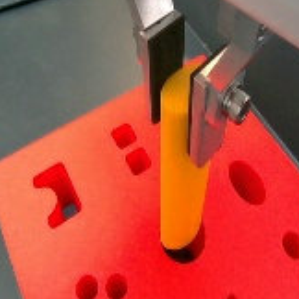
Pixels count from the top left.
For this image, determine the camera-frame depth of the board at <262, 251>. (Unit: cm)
About 21.1 centimetres from the camera.

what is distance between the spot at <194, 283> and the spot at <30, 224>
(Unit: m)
Around 0.126 metres, point to point.

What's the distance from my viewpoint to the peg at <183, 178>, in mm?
168 millimetres or so.

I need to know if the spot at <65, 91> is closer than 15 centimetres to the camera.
no

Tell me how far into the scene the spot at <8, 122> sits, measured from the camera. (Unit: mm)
Roughly 332 millimetres.

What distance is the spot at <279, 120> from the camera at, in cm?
32.8 centimetres.

